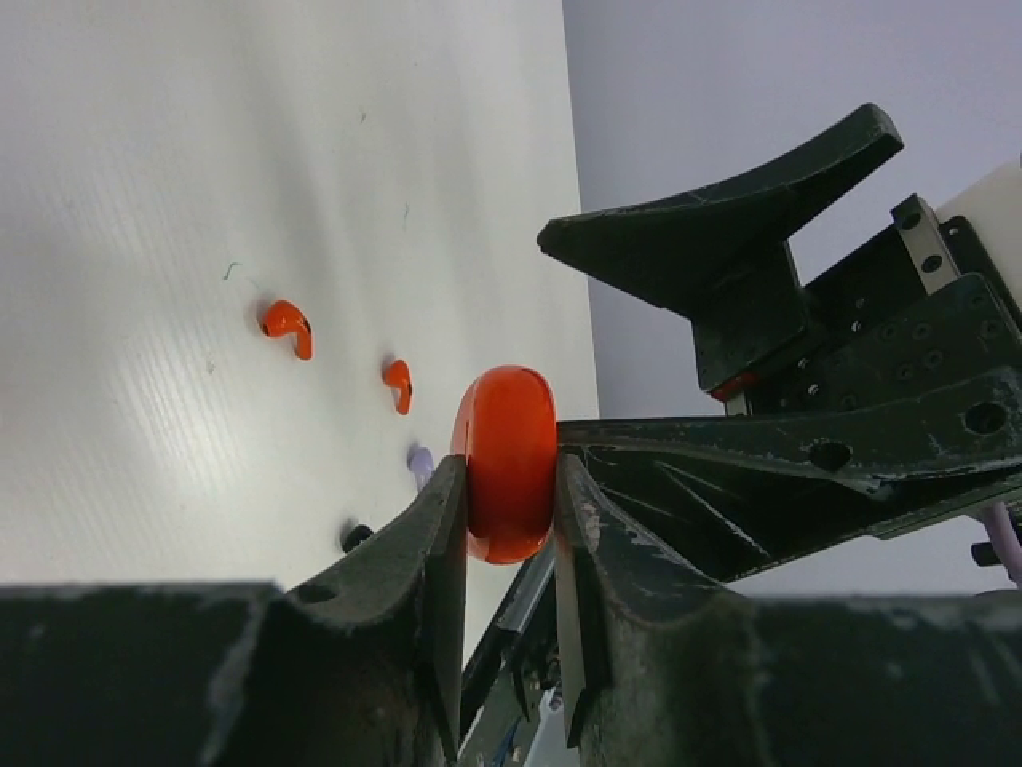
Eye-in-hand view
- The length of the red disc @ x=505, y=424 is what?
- 4.5 centimetres.
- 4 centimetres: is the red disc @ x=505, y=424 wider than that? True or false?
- False.
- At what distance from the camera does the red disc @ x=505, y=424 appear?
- 13.7 centimetres.
